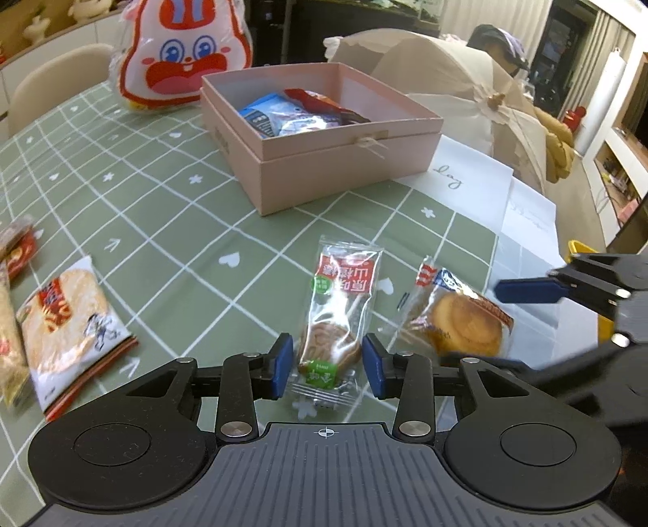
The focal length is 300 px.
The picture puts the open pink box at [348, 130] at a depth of 218 mm.
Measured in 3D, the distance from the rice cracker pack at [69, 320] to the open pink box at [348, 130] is 243 mm.
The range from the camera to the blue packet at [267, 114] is 285 mm.
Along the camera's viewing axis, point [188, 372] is 83 mm out.
